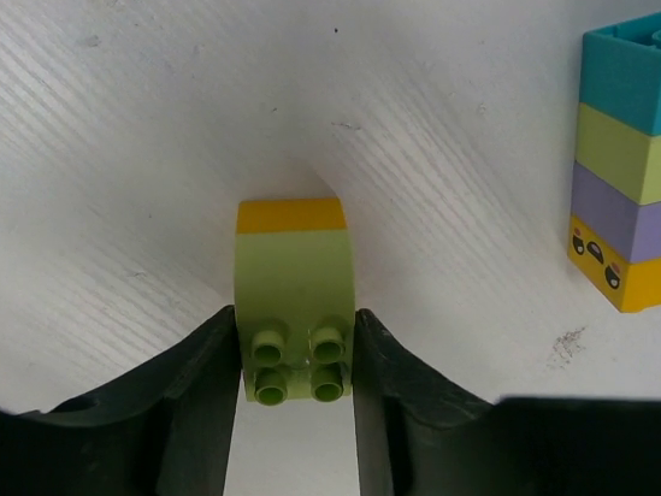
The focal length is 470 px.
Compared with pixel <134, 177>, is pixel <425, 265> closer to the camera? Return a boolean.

false

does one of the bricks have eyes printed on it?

yes, it does

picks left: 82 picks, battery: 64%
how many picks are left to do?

there are 82 picks left.

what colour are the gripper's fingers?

black

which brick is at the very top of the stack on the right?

the teal one

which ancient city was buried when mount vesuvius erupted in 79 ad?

pompeii

